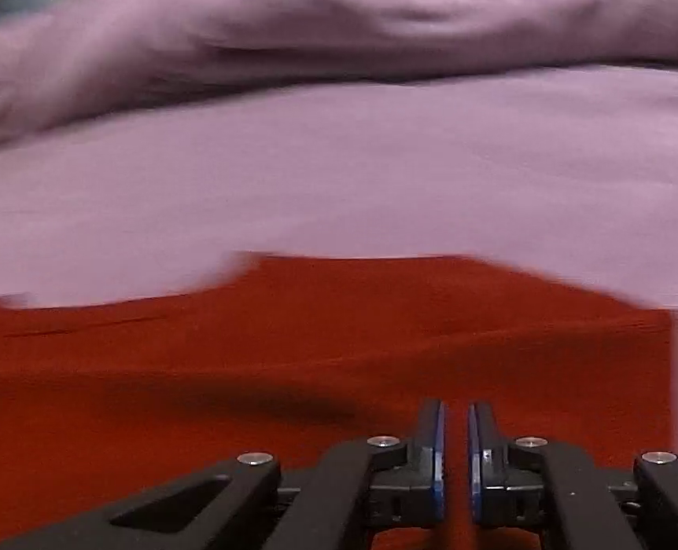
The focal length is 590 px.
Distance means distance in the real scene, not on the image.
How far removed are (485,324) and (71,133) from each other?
665 millimetres

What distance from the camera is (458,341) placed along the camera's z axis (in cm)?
20.0

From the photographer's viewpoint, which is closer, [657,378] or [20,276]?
[657,378]

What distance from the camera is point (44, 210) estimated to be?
464 mm

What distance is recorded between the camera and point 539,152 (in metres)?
0.38

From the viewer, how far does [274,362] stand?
0.750ft

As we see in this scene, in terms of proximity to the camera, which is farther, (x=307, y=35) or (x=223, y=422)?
(x=307, y=35)

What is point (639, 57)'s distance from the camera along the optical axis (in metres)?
0.58

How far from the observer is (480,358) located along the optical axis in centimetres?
19.4

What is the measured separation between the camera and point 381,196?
36.1cm

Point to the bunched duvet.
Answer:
[302, 35]

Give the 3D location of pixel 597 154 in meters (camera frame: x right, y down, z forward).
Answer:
(0.174, -0.084, 0.365)

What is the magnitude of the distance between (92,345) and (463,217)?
0.679ft

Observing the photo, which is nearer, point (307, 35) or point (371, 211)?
point (371, 211)

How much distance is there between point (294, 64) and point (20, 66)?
45.4 cm

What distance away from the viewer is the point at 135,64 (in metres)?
0.71

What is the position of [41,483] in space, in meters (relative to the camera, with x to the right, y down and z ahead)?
(-0.114, 0.075, 0.189)

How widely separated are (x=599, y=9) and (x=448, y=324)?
0.52 meters
